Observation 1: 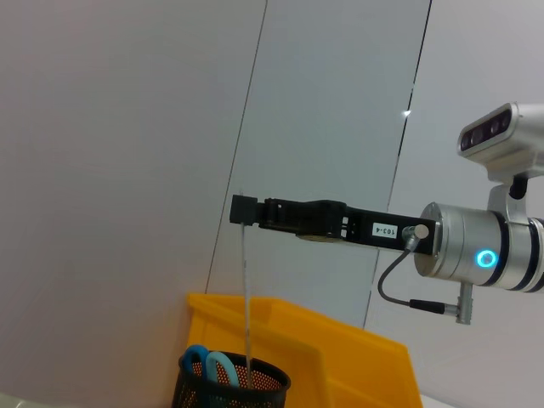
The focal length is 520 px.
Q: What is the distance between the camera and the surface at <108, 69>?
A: It's 44.1 cm away.
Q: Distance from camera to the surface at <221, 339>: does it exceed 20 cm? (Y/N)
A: Y
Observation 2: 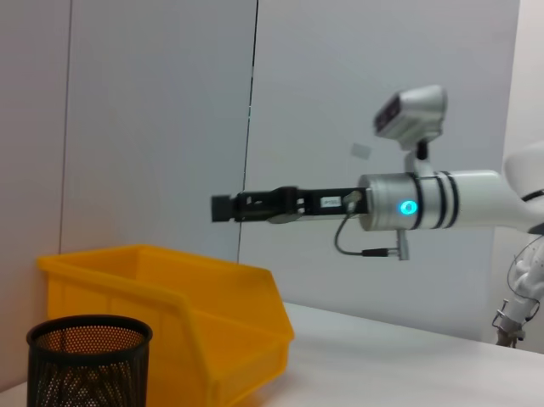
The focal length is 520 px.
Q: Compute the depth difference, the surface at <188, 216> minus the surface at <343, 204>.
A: The surface at <188, 216> sits 24.5 cm further back.
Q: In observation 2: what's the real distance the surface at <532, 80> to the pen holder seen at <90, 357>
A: Best guess: 241.9 cm.
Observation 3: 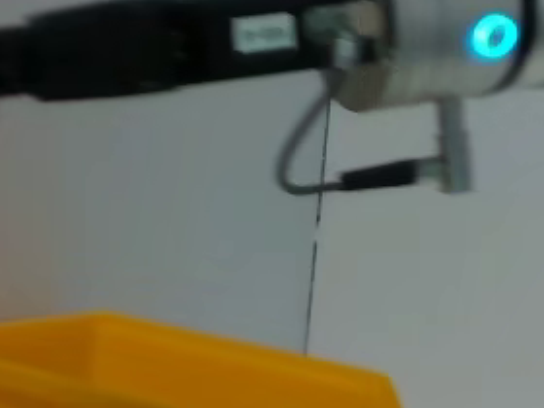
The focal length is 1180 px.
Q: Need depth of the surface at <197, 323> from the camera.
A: The depth is 78.0 cm.
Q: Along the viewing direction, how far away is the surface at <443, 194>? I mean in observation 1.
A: The depth is 84.9 cm.
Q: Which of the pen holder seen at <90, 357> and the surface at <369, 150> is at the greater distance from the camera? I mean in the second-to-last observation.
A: The surface at <369, 150> is further away.
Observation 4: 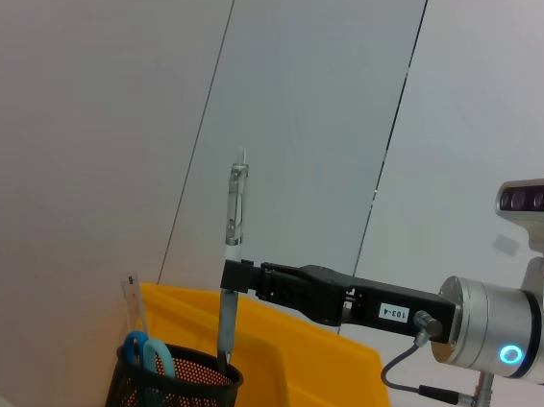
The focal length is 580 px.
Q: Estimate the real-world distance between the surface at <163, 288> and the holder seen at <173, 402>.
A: That's roughly 22.7 cm.
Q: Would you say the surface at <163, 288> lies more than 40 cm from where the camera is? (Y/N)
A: Y
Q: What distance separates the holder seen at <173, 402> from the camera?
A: 33.7 cm or so.
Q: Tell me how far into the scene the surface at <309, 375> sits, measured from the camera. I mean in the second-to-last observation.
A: Around 56.7 cm.
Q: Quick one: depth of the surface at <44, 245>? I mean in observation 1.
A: Approximately 41.9 cm.
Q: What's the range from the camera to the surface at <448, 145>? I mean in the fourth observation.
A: Somewhere near 86.2 cm.
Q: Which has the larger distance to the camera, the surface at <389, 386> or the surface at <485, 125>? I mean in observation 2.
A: the surface at <485, 125>
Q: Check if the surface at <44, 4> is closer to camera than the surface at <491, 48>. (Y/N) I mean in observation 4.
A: Y
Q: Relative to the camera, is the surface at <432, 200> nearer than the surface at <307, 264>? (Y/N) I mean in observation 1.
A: N
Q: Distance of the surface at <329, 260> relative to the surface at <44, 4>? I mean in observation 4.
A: Roughly 52.7 cm in a straight line.
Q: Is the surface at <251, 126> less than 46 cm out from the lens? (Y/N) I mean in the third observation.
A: N
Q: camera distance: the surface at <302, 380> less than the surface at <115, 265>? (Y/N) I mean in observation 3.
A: Y
